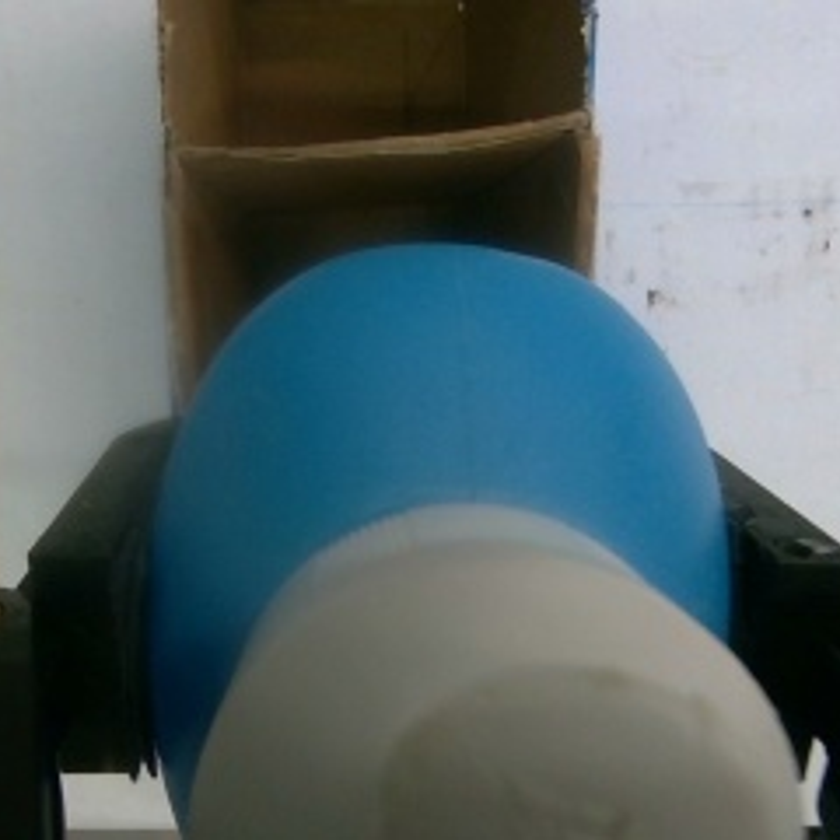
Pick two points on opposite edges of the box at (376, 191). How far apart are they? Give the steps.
Real span ≈ 9.9 cm
Edge pixels: (165, 199), (595, 183)
Span in the image = √((595 - 165)² + (199 - 183)²) = 430 px
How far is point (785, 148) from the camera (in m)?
0.33
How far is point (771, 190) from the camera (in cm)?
33.3
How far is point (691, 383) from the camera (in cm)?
34.4
